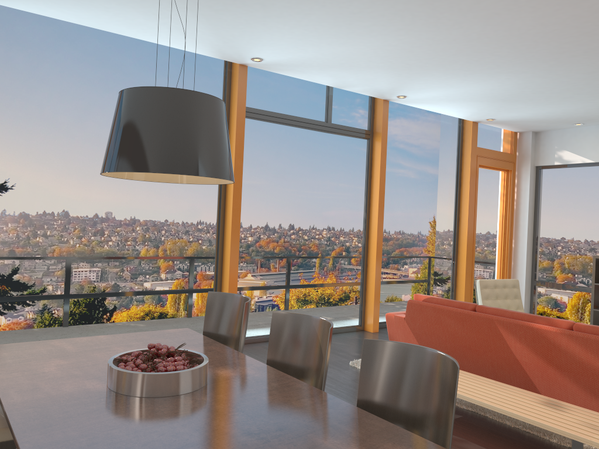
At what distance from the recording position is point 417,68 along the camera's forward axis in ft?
18.2

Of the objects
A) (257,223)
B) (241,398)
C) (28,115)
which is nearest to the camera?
(241,398)

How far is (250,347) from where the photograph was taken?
585 cm

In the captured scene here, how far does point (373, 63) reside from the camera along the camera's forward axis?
5462mm

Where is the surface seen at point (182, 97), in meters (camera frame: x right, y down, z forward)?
(-0.46, -0.48, 2.05)

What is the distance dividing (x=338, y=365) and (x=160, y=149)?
385cm

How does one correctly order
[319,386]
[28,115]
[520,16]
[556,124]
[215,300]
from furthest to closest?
[556,124], [28,115], [520,16], [215,300], [319,386]

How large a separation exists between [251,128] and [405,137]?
2.58m

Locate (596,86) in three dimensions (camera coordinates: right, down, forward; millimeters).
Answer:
(3399, -1526, 5940)

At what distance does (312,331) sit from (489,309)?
198 centimetres

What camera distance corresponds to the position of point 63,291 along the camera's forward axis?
16.0ft

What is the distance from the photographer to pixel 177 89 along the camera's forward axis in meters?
2.05

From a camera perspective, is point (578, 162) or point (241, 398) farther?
point (578, 162)

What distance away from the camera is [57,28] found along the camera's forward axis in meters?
4.79

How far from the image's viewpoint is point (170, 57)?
543 centimetres

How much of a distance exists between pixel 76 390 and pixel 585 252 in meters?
8.09

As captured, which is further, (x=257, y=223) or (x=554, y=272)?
(x=554, y=272)

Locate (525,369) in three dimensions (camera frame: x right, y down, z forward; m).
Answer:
(1.63, 1.08, 3.73)

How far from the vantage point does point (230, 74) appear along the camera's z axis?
5816 mm

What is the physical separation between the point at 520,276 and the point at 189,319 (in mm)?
5858

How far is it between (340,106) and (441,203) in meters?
2.41

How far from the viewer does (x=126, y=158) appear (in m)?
2.01

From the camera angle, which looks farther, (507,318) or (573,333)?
(507,318)
